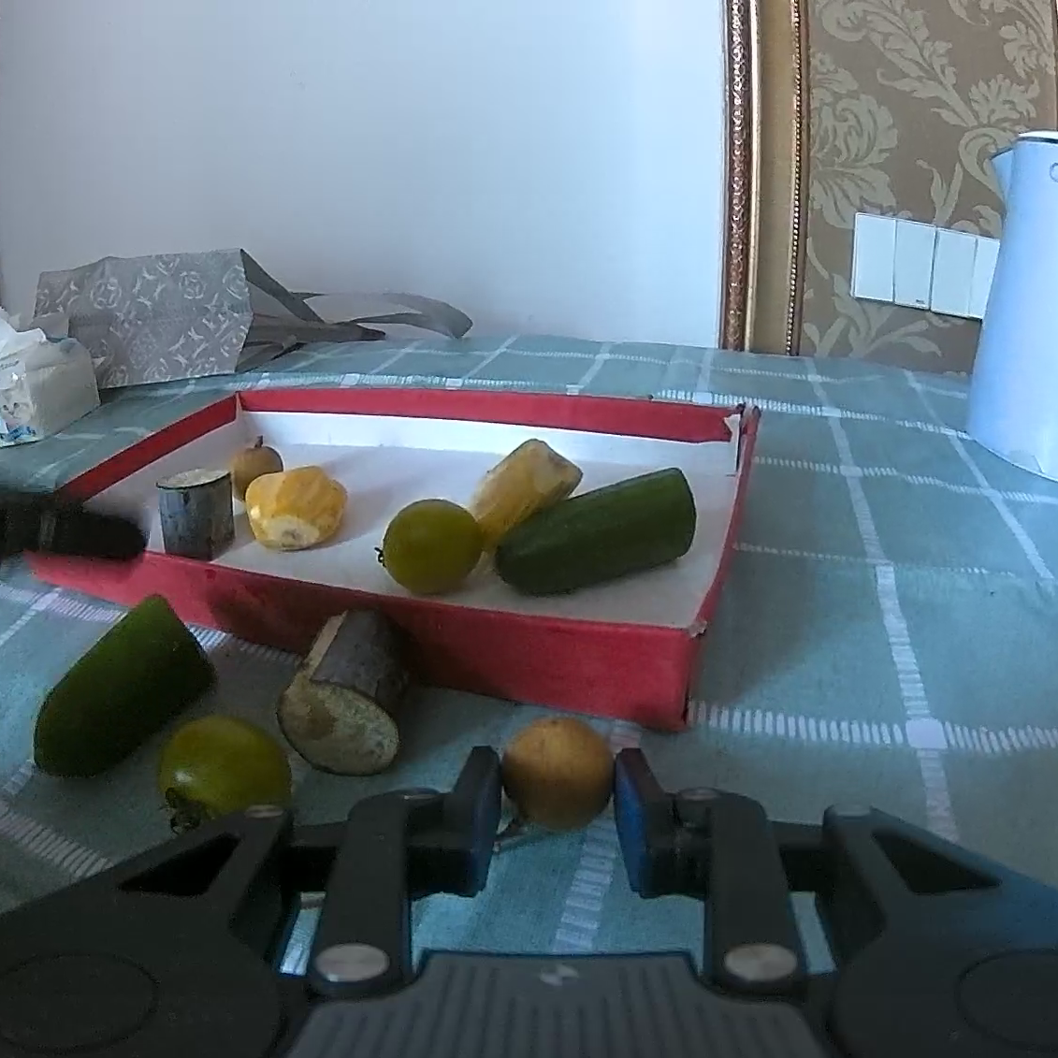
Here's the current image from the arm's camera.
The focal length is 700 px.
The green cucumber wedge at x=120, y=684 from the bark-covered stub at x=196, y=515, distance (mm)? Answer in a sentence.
The direct distance between the green cucumber wedge at x=120, y=684 and the bark-covered stub at x=196, y=515 works out to 115 mm.
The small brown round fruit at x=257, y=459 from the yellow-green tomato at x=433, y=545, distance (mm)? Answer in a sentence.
The direct distance between the small brown round fruit at x=257, y=459 and the yellow-green tomato at x=433, y=545 works out to 138 mm.
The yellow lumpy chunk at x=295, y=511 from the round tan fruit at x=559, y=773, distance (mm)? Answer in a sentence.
The direct distance between the yellow lumpy chunk at x=295, y=511 and the round tan fruit at x=559, y=773 works out to 197 mm.
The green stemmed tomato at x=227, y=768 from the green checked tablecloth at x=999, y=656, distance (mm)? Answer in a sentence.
The direct distance between the green stemmed tomato at x=227, y=768 and the green checked tablecloth at x=999, y=656 works out to 250 mm.
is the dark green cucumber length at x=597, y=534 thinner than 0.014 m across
no
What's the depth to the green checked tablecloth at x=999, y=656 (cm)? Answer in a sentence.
The distance from the camera to the green checked tablecloth at x=999, y=656 is 21.8 cm.
